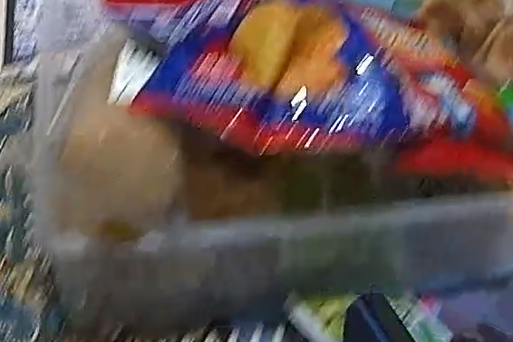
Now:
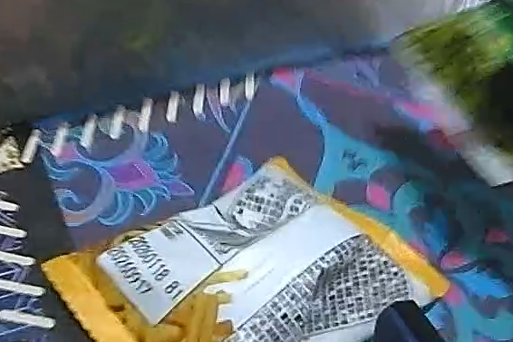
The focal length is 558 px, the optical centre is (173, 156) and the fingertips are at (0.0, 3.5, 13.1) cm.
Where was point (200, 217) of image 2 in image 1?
out of view
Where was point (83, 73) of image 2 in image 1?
[277, 289]
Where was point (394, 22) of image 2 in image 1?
out of view
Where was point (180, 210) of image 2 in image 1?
out of view
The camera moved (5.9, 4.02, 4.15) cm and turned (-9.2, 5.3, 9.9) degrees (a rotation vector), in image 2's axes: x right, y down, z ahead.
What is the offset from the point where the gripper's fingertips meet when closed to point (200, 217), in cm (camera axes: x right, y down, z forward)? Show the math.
In image 1: out of view, so can't triangulate
Depth ≈ 14.6 cm
Right of the camera = (x - centre x) * depth / focal length = (200 - 173) * 14.6 / 558 = 0.7 cm
Down from the camera = (y - centre y) * depth / focal length = (217 - 156) * 14.6 / 558 = 1.6 cm
From the fingertips = (right, down, depth) - fingertips = (0.7, 1.6, 14.6) - (0.0, 3.5, 13.1) = (0.7, -1.9, 1.5) cm
Between the fingers? no
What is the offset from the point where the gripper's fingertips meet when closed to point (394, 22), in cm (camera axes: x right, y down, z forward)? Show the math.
In image 1: out of view, so can't triangulate
Depth ≈ 21.6 cm
Right of the camera ≈ 9.3 cm
Down from the camera ≈ -5.6 cm
From the fingertips = (right, down, depth) - fingertips = (9.3, -5.6, 21.6) - (0.0, 3.5, 13.1) = (9.3, -9.1, 8.5) cm
Between the fingers? no
